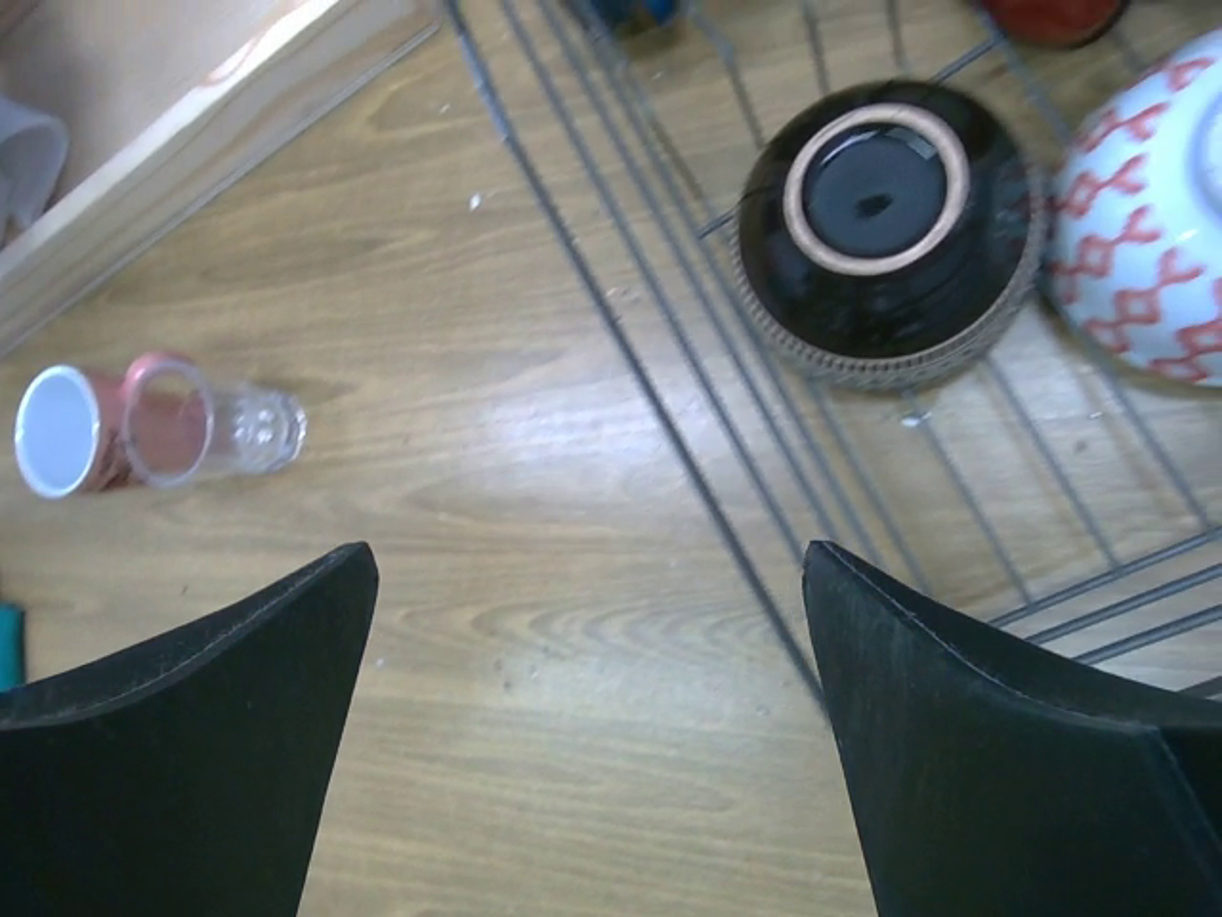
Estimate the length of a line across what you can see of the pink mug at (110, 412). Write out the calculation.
True size ≈ 6.0 cm
Opposite edges: (106, 373), (119, 485)
Apparent size = √((119 − 106)² + (485 − 373)²) = 113 px
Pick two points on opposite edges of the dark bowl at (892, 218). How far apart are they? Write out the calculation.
True size ≈ 10.0 cm
Opposite edges: (737, 234), (1043, 234)
Apparent size = 1043 − 737 = 306 px
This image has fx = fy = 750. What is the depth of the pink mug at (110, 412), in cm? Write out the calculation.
Depth = focal length × true size ÷ apparent size = 750 × 6.0 ÷ 113 = 39.8 cm
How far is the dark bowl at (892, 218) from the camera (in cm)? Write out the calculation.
Depth = focal length × true size ÷ apparent size = 750 × 10.0 ÷ 306 = 24.5 cm
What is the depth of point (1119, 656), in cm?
27.6
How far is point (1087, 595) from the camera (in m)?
0.280
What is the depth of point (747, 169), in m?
0.333
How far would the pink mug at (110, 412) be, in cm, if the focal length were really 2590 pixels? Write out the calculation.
Depth = focal length × true size ÷ apparent size = 2590 × 6.0 ÷ 113 = 137.5 cm
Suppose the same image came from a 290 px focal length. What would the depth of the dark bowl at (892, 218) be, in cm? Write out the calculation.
Depth = focal length × true size ÷ apparent size = 290 × 10.0 ÷ 306 = 9.5 cm
